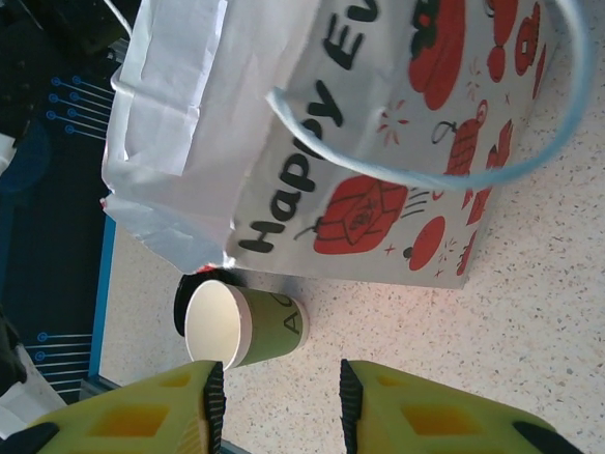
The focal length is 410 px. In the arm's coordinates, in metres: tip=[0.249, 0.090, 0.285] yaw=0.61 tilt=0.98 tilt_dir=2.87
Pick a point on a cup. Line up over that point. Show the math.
Cup: pixel (251, 332)
Spot straight below the gripper: (549, 340)
Offset right in the image ≈ -0.211 m
Offset up in the image ≈ 0.009 m
Image right, in the arm's axes = (cos(yaw), sin(yaw)) = (cos(0.61), sin(0.61)) = (0.820, 0.573)
Image up, in the arm's axes = (-sin(yaw), cos(yaw)) = (-0.573, 0.820)
Move = offset right · image right + offset up · image up = -0.211 · (0.820, 0.573) + 0.009 · (-0.573, 0.820) = (-0.178, -0.114) m
Goal = tip + move = (0.249, 0.090) + (-0.178, -0.114) = (0.071, -0.024) m
Length of the move = √((-0.178)² + (-0.114)²) = 0.211 m
Already lined up (within 0.02 m)? 0.211 ≥ 0.02, so no
